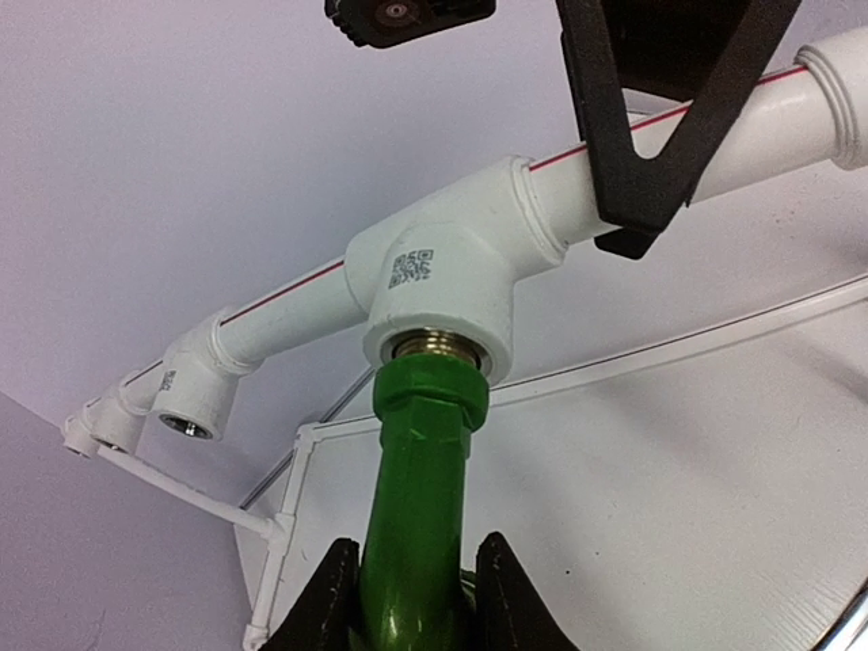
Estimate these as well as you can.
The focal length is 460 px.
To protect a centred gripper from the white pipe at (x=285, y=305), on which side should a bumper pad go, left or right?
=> Left
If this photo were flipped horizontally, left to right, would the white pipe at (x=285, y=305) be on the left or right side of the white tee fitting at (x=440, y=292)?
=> Right
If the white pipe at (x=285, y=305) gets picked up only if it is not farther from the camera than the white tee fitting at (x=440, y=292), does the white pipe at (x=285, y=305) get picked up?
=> No
